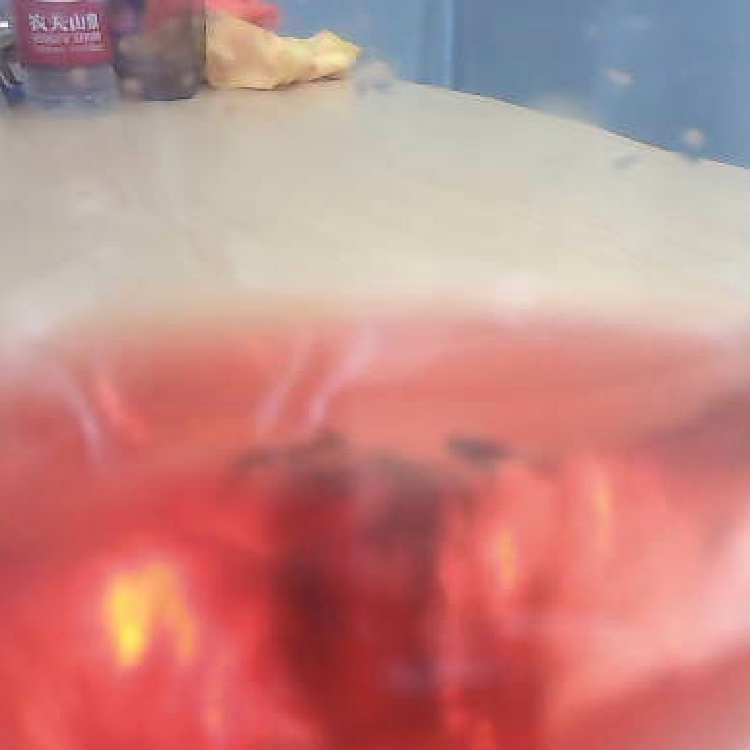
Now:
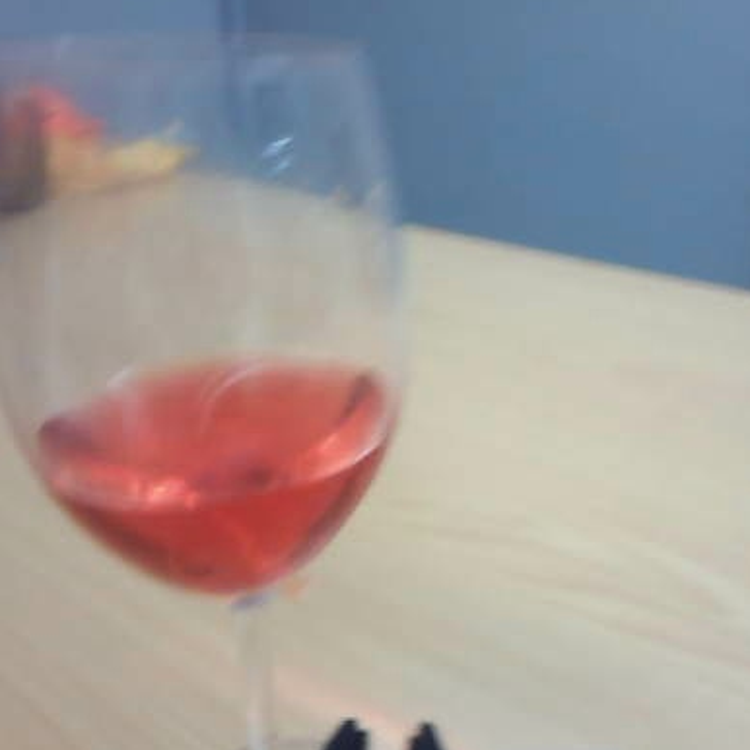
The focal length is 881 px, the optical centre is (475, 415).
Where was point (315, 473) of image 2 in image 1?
moved
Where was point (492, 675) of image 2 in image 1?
out of view
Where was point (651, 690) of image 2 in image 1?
out of view
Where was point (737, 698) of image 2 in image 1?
out of view
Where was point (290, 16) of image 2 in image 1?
out of view
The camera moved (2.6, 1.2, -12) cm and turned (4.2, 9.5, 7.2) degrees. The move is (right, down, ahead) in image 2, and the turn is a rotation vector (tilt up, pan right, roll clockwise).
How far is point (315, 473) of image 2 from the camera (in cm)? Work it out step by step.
In image 1: it moved, so can't triangulate
Depth ≈ 16.7 cm
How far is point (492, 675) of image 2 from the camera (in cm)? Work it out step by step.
In image 1: out of view, so can't triangulate
Depth ≈ 31.0 cm
